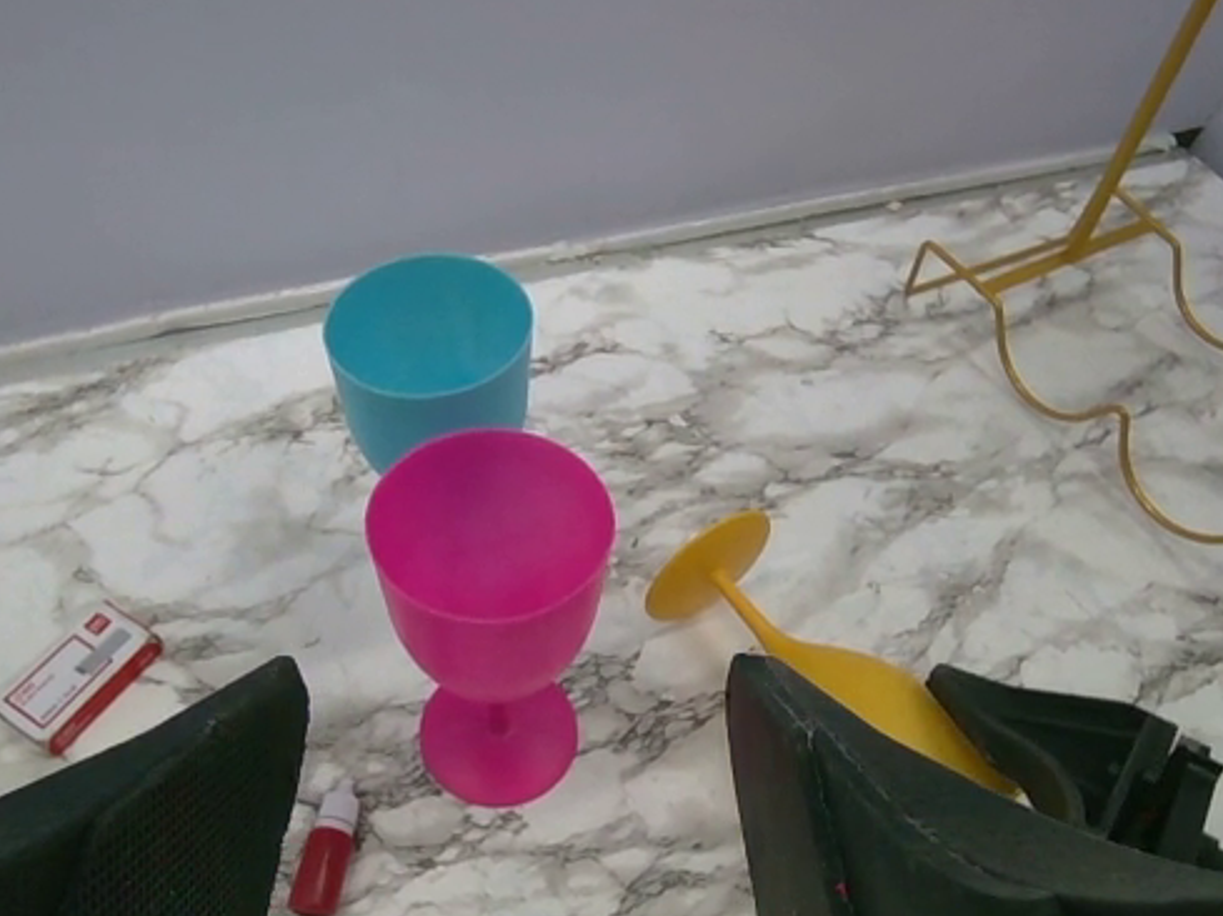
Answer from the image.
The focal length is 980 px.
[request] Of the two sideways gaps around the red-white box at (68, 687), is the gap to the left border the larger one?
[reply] no
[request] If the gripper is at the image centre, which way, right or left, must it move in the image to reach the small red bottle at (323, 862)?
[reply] left
